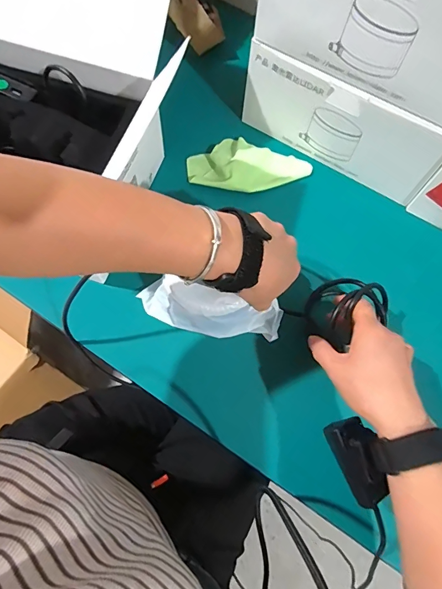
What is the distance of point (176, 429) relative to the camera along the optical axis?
60.0 centimetres

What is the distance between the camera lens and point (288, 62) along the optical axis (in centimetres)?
44.7

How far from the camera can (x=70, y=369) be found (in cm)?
114.2

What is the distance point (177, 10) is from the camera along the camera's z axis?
54.8 centimetres

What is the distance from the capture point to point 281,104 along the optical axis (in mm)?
499

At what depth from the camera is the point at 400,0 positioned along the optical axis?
0.339 m

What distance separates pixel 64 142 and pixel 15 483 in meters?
0.340

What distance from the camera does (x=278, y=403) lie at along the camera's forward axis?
42.6cm

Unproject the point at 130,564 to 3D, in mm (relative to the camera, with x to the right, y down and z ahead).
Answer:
(-60, 178, 257)

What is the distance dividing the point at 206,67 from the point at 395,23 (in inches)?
12.57

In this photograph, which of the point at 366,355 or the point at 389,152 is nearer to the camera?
the point at 366,355

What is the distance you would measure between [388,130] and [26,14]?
0.466m

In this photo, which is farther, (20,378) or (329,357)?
(20,378)

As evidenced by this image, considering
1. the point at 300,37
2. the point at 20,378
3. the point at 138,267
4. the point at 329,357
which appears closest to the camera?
the point at 138,267

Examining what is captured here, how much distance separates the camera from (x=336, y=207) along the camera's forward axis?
53.2 centimetres

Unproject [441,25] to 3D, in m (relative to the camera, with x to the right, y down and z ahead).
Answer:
(0.195, -0.239, 0.338)

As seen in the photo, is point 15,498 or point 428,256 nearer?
point 15,498

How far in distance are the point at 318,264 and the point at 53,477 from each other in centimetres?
37.0

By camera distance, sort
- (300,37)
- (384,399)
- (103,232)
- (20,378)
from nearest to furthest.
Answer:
(103,232) < (384,399) < (300,37) < (20,378)

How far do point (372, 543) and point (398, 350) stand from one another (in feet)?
0.630

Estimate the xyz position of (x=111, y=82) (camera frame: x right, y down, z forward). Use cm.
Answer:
(-12.8, -24.7, 44.8)

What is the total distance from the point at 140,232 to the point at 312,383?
275 mm

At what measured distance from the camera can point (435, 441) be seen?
0.981 feet
